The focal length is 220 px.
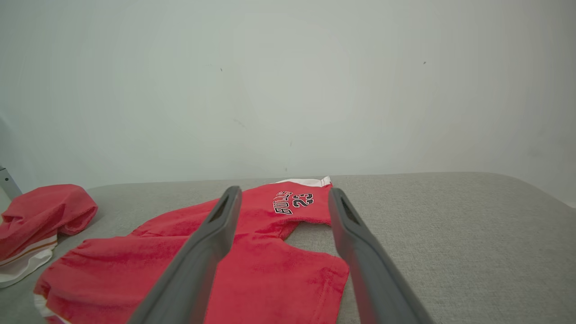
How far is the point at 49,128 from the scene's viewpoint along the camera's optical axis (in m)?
0.764

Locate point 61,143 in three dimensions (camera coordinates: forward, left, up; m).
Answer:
(0.786, 0.831, 0.068)

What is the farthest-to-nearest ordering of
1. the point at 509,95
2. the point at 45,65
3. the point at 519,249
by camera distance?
1. the point at 45,65
2. the point at 509,95
3. the point at 519,249

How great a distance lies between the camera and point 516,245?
235 mm

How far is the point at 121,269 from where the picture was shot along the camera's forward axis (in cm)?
21.8

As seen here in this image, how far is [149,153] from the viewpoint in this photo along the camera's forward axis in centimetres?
75.1

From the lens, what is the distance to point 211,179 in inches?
29.82

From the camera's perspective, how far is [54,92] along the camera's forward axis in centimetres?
70.6

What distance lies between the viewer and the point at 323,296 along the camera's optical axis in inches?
7.23

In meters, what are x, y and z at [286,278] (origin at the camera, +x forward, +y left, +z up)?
(0.200, -0.001, -0.106)

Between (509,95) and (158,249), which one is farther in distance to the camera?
(509,95)

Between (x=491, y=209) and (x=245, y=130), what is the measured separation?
57.9 cm

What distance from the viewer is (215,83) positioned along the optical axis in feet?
2.047

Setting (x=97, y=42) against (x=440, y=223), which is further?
(x=97, y=42)

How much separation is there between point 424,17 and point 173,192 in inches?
25.89

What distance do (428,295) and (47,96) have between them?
3.712ft

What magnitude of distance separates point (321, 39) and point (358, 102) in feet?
0.603

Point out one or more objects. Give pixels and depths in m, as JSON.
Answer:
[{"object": "crumpled garment", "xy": [44, 212], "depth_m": 0.305}, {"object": "red shorts", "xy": [270, 269], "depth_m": 0.210}]
